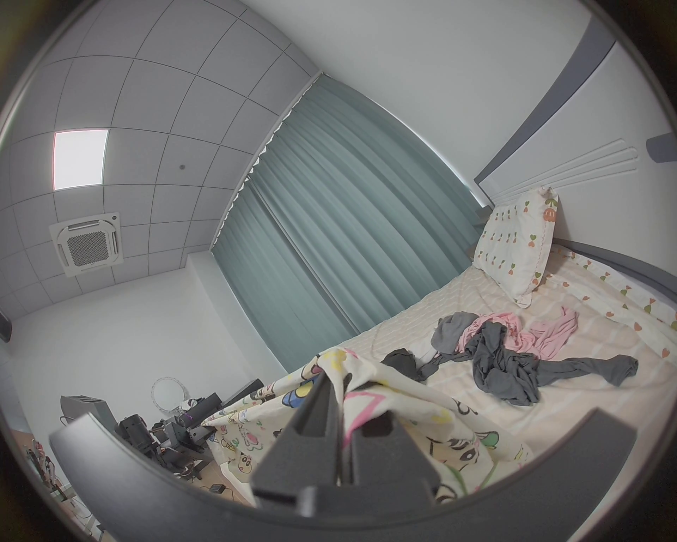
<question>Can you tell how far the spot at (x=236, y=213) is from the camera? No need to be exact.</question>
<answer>About 2.51 m</answer>
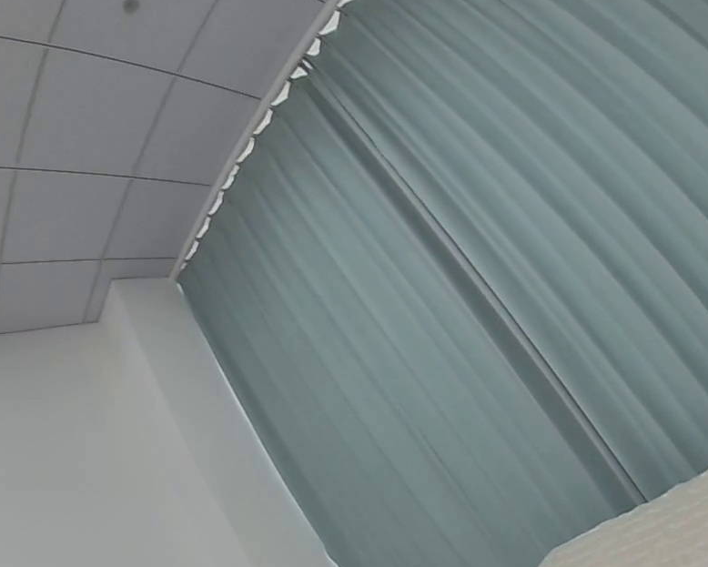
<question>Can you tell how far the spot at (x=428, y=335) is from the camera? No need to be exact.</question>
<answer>About 1.95 m</answer>
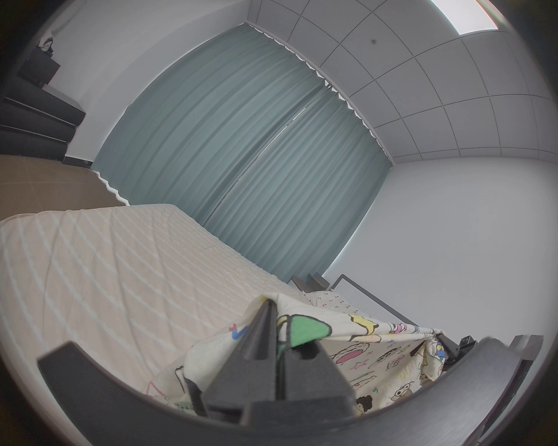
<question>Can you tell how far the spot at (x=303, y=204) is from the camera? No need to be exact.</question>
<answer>About 1.80 m</answer>
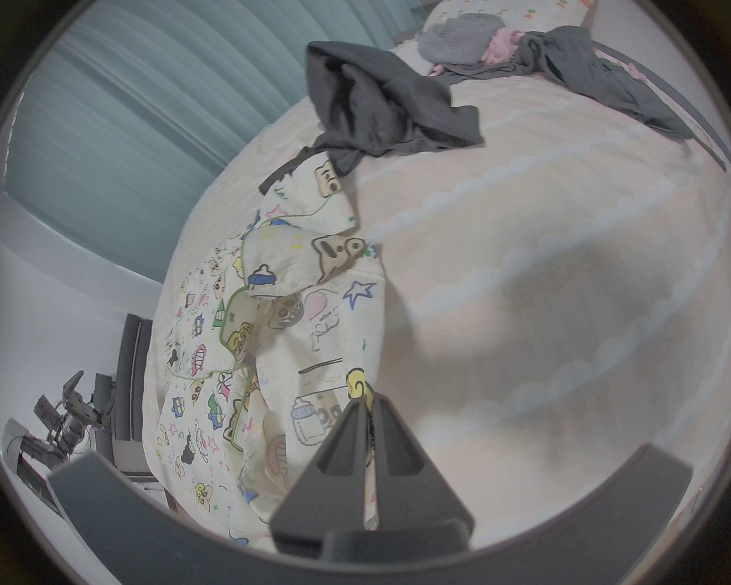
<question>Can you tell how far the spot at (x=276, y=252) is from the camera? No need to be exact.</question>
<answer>About 0.13 m</answer>
